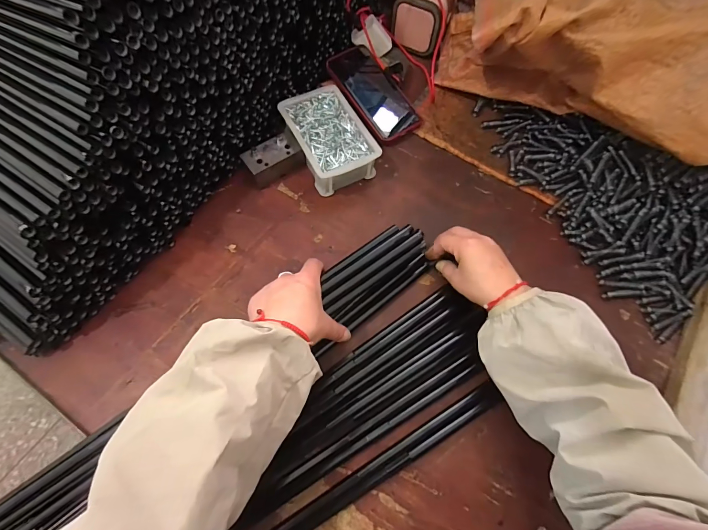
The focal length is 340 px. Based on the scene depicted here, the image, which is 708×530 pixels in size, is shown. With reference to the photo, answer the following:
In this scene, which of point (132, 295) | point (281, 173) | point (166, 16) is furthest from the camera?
point (281, 173)

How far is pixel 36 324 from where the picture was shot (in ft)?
1.167

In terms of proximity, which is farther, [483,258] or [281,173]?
[281,173]

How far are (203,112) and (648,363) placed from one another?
61.4cm

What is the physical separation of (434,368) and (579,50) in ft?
1.290

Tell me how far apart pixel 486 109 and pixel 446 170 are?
0.461 feet

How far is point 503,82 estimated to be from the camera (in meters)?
0.522

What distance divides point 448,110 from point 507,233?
0.747 ft

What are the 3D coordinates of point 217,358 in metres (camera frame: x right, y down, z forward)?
(-0.104, 0.071, 0.257)

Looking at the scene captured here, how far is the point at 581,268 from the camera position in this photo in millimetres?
462

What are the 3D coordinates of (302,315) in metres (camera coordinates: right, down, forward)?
(-0.049, 0.048, 0.321)

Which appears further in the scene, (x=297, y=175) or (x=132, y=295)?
(x=297, y=175)

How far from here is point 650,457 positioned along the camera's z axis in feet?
0.860

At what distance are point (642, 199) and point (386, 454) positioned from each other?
47.4 centimetres

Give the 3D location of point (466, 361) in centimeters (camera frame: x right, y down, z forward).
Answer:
(13.5, 11.6, 40.5)

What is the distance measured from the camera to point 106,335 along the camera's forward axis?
1.316 ft

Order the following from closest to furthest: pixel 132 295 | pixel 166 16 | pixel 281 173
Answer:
pixel 166 16 < pixel 132 295 < pixel 281 173

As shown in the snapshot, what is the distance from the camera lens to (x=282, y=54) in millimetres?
466

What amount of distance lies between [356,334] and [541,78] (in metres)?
0.450

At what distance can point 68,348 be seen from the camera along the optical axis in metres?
0.393

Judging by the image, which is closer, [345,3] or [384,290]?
[384,290]

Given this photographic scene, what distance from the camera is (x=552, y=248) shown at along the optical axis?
0.476 m

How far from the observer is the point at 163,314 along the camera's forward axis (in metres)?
0.411
